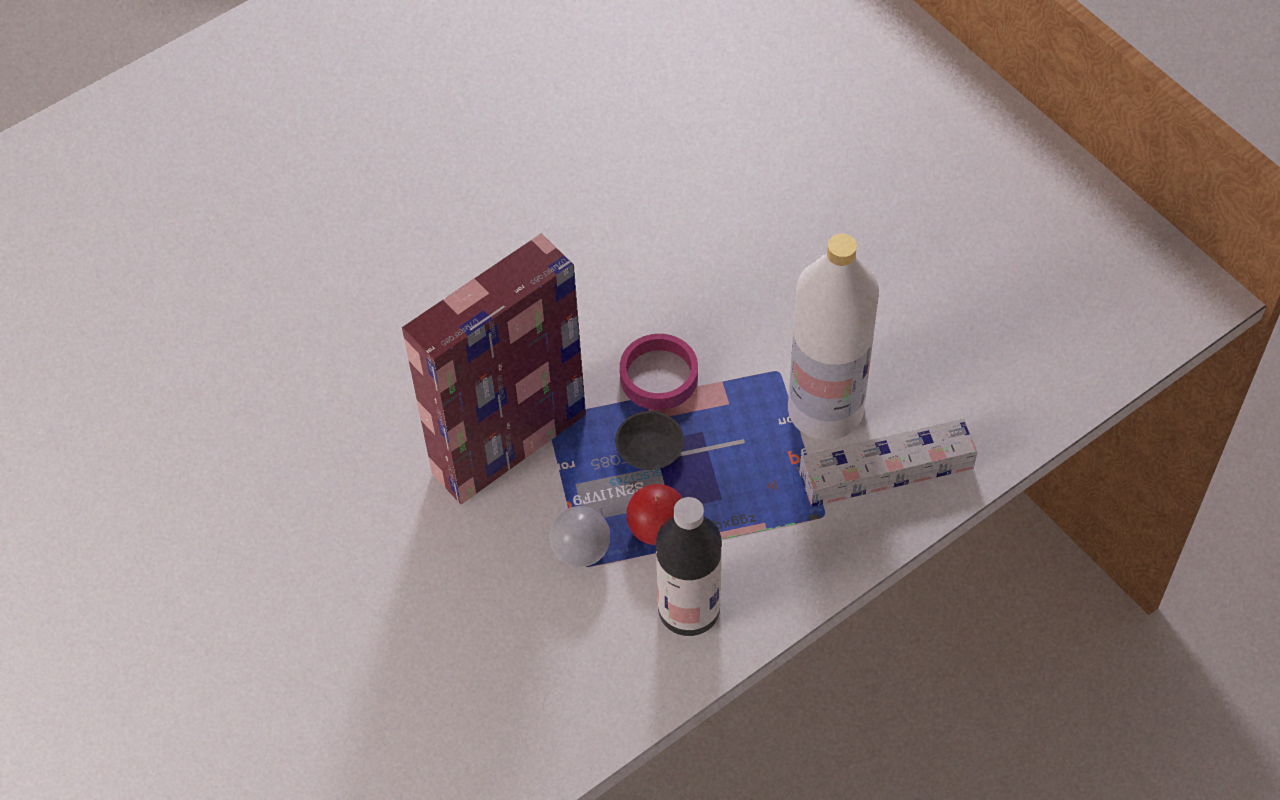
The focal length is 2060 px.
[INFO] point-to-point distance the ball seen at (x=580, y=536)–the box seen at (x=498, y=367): 0.21 m
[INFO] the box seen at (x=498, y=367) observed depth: 2.18 m
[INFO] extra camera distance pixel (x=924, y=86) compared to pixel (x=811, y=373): 0.39 m
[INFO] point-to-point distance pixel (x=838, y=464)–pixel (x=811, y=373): 0.11 m
